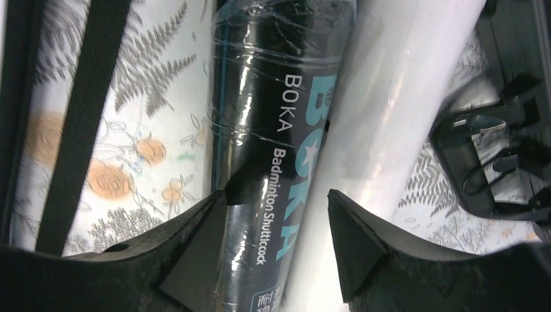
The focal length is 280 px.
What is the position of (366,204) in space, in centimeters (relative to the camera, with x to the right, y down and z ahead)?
(5.4, 2.8, 17.3)

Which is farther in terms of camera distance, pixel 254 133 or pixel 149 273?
pixel 254 133

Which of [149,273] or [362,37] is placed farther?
[362,37]

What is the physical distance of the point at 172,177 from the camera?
0.672ft

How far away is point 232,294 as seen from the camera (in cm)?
16.8

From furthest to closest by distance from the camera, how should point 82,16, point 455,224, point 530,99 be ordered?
point 455,224
point 530,99
point 82,16

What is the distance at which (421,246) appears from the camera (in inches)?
2.88

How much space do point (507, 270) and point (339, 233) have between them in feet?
0.281

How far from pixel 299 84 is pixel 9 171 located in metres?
0.172

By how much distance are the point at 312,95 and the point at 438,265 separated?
9.1 cm

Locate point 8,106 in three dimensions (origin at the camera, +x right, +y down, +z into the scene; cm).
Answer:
(-13.6, -2.6, 14.1)

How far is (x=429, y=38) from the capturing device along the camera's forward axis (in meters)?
0.129

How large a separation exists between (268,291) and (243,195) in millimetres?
74

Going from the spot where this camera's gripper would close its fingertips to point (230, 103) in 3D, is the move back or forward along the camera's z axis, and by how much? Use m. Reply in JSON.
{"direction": "back", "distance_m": 0.027}

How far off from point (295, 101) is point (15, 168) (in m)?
0.169

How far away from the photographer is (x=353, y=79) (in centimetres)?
13.4

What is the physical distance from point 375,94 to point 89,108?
167 millimetres

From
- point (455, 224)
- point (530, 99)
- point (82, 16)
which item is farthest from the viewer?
point (455, 224)

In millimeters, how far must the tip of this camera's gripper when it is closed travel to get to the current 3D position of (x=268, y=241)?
28

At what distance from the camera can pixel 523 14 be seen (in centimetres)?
14.8

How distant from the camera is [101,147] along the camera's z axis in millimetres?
185

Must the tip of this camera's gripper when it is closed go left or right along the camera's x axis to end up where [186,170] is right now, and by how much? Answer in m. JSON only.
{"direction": "left", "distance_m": 0.066}

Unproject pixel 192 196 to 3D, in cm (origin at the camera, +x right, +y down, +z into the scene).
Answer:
(-6.6, 2.9, 21.6)

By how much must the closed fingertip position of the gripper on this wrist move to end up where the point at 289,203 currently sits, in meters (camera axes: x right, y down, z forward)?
(0.007, 0.005, -0.002)

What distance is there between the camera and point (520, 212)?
0.796ft

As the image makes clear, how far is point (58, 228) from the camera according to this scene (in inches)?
7.95

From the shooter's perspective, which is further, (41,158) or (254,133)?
(41,158)
